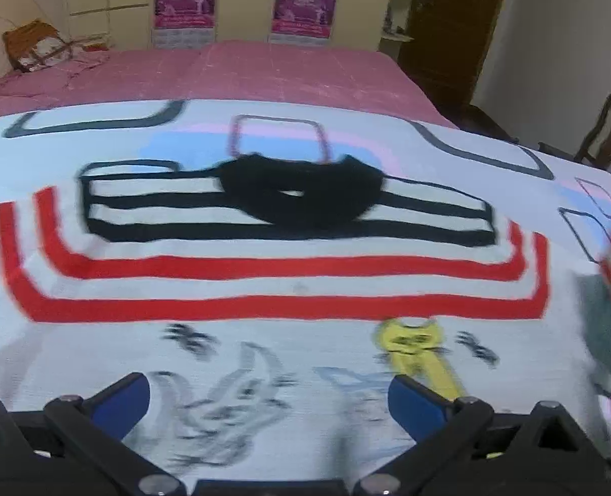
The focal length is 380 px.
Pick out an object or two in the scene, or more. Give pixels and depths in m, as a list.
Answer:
- sweater [279,278]: 0.244 m
- bed [279,77]: 1.250 m

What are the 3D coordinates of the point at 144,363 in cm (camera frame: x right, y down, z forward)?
(-8.7, 6.1, 18.2)

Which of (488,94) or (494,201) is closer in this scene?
(494,201)

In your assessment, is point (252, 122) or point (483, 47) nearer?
point (252, 122)

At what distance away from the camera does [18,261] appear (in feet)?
0.684

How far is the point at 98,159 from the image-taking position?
0.324 meters

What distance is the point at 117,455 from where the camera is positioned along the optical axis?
60 millimetres

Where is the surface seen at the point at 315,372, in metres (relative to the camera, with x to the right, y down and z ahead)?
(0.006, 0.068, 0.197)

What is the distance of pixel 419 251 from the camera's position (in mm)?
288

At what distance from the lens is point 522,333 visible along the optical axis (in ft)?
0.790

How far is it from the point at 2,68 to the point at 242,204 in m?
1.678

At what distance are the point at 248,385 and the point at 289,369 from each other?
24 millimetres

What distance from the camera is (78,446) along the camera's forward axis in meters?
0.060

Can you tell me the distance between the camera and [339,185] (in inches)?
13.25

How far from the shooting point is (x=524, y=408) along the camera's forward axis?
194 millimetres

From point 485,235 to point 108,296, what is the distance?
313 millimetres

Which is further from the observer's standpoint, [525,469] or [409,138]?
[409,138]

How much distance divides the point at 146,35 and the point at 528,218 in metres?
2.366
